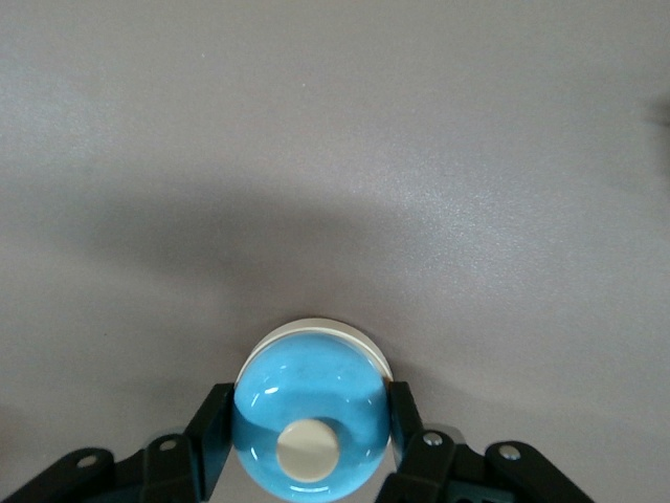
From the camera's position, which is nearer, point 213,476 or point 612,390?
point 213,476

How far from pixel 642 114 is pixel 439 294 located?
0.106 m

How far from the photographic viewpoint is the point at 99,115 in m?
0.163

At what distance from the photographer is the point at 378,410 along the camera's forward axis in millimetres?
137

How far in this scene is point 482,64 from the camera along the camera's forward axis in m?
0.158

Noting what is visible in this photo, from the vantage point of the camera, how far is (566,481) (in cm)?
9.4

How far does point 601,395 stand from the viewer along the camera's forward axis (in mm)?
165

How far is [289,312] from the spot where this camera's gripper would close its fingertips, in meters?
0.036

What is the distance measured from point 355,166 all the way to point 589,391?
0.133 meters

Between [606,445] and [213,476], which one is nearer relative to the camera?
[213,476]

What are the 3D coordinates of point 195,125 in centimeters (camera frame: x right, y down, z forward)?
(-5.7, -5.1, 16.2)

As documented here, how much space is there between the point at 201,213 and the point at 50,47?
0.090m

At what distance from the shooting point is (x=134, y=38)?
160 mm

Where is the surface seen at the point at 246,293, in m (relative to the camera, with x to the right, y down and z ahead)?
(-0.037, 0.017, 0.166)

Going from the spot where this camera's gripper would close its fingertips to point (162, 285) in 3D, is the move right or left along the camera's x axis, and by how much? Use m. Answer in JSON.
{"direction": "left", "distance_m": 0.061}

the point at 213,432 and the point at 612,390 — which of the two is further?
the point at 612,390

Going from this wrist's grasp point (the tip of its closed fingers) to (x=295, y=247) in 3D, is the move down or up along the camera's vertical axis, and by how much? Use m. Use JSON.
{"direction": "up", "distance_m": 0.062}

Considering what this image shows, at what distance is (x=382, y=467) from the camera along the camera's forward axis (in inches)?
6.71

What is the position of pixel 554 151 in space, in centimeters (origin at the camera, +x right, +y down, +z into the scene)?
(8.6, -4.0, 15.9)

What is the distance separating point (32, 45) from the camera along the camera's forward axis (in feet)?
0.530

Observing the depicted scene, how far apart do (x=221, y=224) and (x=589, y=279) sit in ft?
0.494

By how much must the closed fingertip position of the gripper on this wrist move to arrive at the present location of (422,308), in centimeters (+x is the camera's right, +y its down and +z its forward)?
(4.5, -3.7, 0.1)

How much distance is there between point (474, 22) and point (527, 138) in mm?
50

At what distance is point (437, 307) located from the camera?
16.5cm

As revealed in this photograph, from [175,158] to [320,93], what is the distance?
6.4 cm
